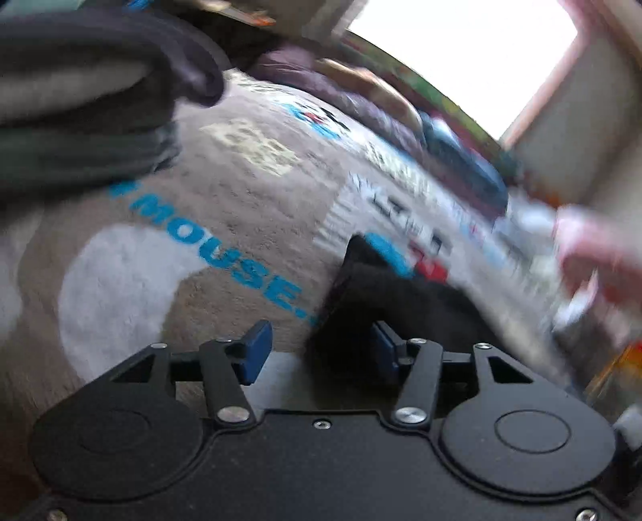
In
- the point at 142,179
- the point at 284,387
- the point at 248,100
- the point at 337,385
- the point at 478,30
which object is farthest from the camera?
the point at 478,30

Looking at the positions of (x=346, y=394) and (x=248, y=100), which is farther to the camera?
(x=248, y=100)

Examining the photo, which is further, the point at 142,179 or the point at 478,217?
the point at 478,217

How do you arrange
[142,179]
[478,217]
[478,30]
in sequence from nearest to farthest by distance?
1. [142,179]
2. [478,217]
3. [478,30]

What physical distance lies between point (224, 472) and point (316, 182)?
0.408 m

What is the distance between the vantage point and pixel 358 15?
1.295 metres

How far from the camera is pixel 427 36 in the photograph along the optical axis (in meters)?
1.333

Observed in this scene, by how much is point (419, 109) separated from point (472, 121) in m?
0.324

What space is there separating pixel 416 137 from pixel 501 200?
521 mm

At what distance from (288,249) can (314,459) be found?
0.225 meters

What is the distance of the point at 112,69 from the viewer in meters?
0.139

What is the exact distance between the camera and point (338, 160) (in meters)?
0.572

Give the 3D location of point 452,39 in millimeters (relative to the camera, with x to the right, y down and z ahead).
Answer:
(780, -1312, 1315)

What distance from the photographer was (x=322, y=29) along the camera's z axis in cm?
128.9

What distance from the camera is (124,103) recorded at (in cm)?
16.3

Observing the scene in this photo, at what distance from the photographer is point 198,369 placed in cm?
8.9

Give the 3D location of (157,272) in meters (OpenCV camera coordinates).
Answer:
(-0.106, 0.009, 0.173)

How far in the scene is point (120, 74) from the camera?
0.146 m

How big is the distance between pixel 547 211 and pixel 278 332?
1697 millimetres

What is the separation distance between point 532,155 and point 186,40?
2.019 meters

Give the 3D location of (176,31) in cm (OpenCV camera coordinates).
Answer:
(-10.9, -17.1, 15.7)

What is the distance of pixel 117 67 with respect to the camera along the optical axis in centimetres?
14.2
